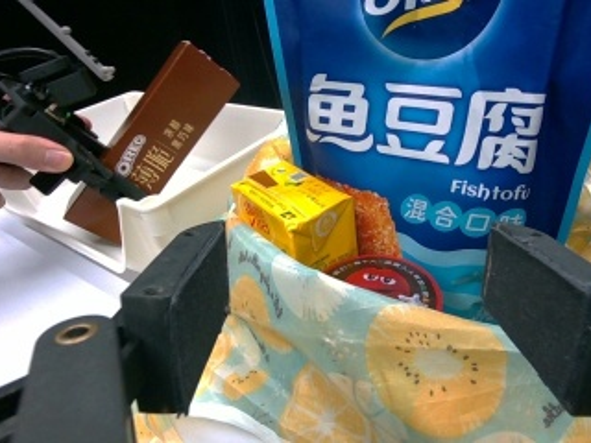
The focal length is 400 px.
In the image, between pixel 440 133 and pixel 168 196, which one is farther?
pixel 168 196

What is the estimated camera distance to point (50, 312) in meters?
0.329

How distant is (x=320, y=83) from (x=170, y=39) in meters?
1.494

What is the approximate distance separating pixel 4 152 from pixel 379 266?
284mm

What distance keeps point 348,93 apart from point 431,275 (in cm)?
10.3

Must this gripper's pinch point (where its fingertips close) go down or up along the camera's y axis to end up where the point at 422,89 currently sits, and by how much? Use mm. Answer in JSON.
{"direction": "up", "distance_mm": 72}

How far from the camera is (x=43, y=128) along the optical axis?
1.030ft

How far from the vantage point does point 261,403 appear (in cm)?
19.6

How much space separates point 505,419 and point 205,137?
442 mm

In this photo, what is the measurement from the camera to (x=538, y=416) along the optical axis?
0.137 meters

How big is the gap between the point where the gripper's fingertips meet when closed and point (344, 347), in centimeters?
5.6

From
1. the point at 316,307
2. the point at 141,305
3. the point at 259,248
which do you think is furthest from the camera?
the point at 259,248

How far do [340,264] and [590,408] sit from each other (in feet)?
0.489

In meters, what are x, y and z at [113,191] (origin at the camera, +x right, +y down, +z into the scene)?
(-0.155, -0.026, 0.352)

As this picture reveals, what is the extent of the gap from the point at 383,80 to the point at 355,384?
5.58 inches

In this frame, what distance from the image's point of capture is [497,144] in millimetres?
173

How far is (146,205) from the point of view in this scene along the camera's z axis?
287 mm

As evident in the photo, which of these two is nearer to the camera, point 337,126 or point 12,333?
point 337,126

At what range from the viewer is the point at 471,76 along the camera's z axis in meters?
0.174

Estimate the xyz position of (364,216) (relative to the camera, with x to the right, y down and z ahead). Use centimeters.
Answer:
(3.9, -0.3, 22.2)

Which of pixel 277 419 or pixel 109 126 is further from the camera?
pixel 109 126

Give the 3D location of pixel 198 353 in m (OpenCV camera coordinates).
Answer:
(-0.019, 0.026, 0.079)

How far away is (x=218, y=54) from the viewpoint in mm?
1537

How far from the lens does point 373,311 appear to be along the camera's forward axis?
0.482 ft

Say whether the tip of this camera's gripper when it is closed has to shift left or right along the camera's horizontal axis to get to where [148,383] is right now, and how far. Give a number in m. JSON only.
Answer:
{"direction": "left", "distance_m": 0.041}

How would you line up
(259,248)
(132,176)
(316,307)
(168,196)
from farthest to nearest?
(132,176), (168,196), (259,248), (316,307)

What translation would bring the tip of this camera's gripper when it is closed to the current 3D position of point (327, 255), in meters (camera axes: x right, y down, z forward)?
(0.002, 0.010, 0.106)
